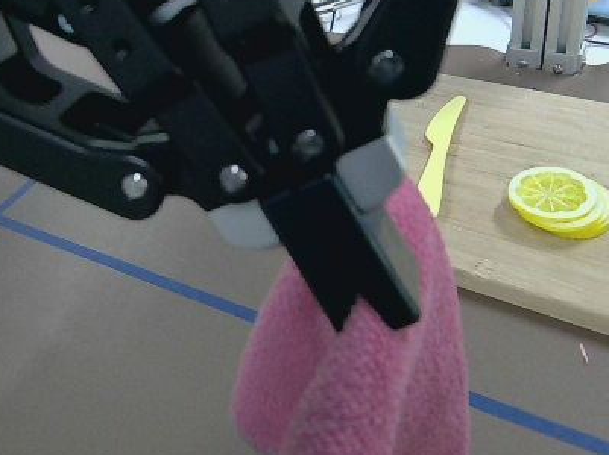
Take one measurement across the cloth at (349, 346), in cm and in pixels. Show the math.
True size ≈ 5.7 cm
Opposite edges: (246, 346), (462, 346)
Apparent size = 462 - 246 = 216 px
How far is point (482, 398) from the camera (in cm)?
42.7
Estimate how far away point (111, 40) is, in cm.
11.8
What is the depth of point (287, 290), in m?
0.18
